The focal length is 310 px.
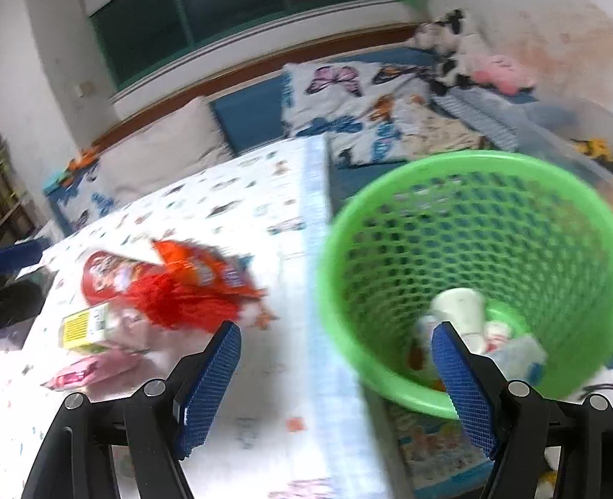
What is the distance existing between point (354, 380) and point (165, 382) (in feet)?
0.495

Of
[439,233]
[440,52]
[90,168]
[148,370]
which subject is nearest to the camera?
[148,370]

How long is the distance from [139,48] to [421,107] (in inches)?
77.53

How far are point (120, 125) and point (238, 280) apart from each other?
1734mm

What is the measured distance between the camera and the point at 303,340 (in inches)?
9.51

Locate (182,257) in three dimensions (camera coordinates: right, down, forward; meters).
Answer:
(-0.115, 0.008, 0.268)

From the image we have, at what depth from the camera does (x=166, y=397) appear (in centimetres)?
7.1

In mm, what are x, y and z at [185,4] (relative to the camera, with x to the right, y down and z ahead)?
(-868, -1624, 1460)

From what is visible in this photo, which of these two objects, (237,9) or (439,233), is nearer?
(439,233)

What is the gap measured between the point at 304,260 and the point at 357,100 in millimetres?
957

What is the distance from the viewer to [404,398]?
154 millimetres

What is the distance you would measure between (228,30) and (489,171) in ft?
6.686

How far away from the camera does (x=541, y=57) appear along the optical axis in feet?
2.026

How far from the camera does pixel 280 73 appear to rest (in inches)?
49.02

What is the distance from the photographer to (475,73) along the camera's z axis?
847 millimetres

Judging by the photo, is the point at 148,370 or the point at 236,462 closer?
the point at 236,462

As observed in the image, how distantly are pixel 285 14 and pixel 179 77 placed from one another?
80.2cm

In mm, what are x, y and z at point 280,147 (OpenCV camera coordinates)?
(-53, -198, 576)

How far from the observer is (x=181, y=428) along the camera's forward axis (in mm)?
65

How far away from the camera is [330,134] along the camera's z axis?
1086mm

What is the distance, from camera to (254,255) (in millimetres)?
344

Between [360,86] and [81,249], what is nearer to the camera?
[81,249]

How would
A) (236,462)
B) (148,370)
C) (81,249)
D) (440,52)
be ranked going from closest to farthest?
1. (236,462)
2. (148,370)
3. (81,249)
4. (440,52)
